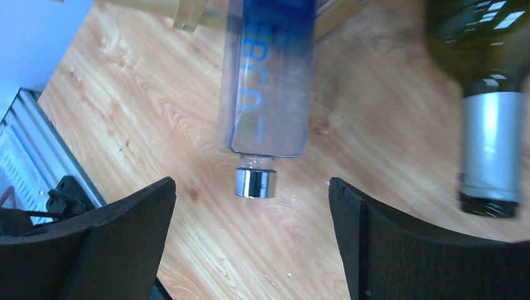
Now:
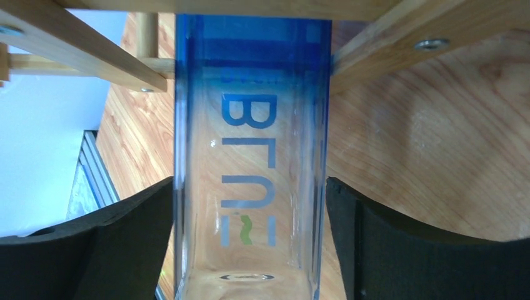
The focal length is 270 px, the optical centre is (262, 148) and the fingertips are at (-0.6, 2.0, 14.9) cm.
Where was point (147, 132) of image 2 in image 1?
[120, 85]
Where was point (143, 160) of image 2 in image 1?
[112, 110]
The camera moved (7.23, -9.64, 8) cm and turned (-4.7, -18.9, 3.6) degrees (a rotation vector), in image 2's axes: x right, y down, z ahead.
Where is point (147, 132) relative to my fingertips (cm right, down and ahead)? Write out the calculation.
In image 1: (120, 85)
Lens distortion: small
Corrected for the turn = (120, 85) rotated by (4.7, 18.9, -3.6) degrees = (214, 75)
Parallax in x = 214 - 147 = 67 px
Pixels from centre = 214 - 262 = -48 px
Depth = (focal length * move right - pixels from centre * move ahead) / parallax = (270 * 7.23 - (-48) * 8) / 67 = (1952.1 - (-384)) / 67 = 2336.1 / 67 = 34.9 cm
Right of the camera ~ -15.0 cm
Down from the camera ~ -2.0 cm
Offset = (right, down, depth) - fingertips = (-15.0, -2.0, 34.9) - (-0.6, 2.0, 14.9) = (-14.4, -4.0, 20.0) cm
Is that point where the fingertips would close? no
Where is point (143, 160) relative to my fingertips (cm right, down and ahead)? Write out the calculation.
In image 1: (112, 110)
Lens distortion: small
Corrected for the turn = (112, 110) rotated by (4.7, 18.9, -3.6) degrees = (210, 99)
Parallax in x = 210 - 143 = 67 px
Pixels from centre = 210 - 262 = -52 px
Depth = (focal length * move right - pixels from centre * move ahead) / parallax = (270 * 7.23 - (-52) * 8) / 67 = (1952.1 - (-416)) / 67 = 2368.1 / 67 = 35.3 cm
Right of the camera ~ -15.7 cm
Down from the camera ~ 1.7 cm
Offset = (right, down, depth) - fingertips = (-15.7, 1.7, 35.3) - (-0.6, 2.0, 14.9) = (-15.1, -0.3, 20.4) cm
Is that point where the fingertips would close? no
